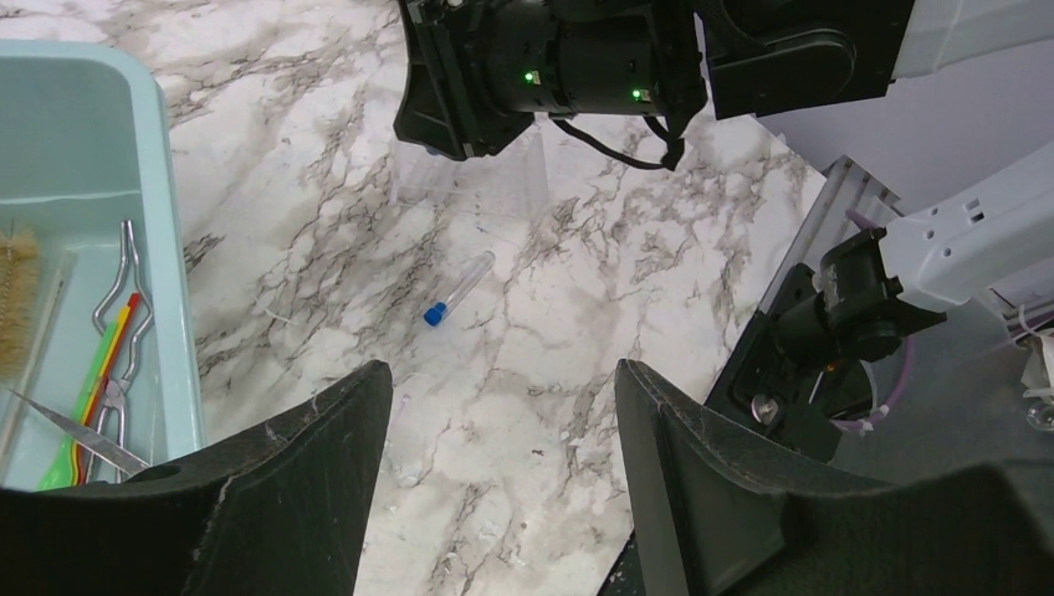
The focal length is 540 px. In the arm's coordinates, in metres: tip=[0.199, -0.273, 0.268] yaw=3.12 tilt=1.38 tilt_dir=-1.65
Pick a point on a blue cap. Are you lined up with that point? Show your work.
Blue cap: at (433, 317)
Where the gripper would land if lowered vertically: (405, 503)
Error right in the picture ~ 0.005 m
Error up in the picture ~ 0.136 m
Picture right, in the arm's axes = (cos(yaw), sin(yaw)) = (cos(3.12), sin(3.12)) = (-1.000, 0.022)
Picture up, in the arm's axes = (-sin(yaw), cos(yaw)) = (-0.022, -1.000)
Move = error right * picture right + error up * picture up = 0.005 * (-1.000, 0.022) + 0.136 * (-0.022, -1.000) = (-0.008, -0.136) m
New position = tip + move = (0.199, -0.273) + (-0.008, -0.136) = (0.191, -0.409) m
Length of the move = sqrt((-0.008)**2 + (-0.136)**2) = 0.136 m
Lined up (within 0.02 m)? 0.136 >= 0.02, so no
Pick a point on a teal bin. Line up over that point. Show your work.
Teal bin: at (86, 162)
Where the gripper would land if lowered vertically: (405, 503)
Error right in the picture ~ -0.216 m
Error up in the picture ~ 0.171 m
Picture right, in the arm's axes = (cos(yaw), sin(yaw)) = (cos(3.12), sin(3.12)) = (-1.000, 0.022)
Picture up, in the arm's axes = (-sin(yaw), cos(yaw)) = (-0.022, -1.000)
Move = error right * picture right + error up * picture up = -0.216 * (-1.000, 0.022) + 0.171 * (-0.022, -1.000) = (0.212, -0.176) m
New position = tip + move = (0.199, -0.273) + (0.212, -0.176) = (0.411, -0.449) m
Length of the move = sqrt(0.212**2 + (-0.176)**2) = 0.276 m
Lined up already (within 0.02 m)? 0.276 >= 0.02, so no
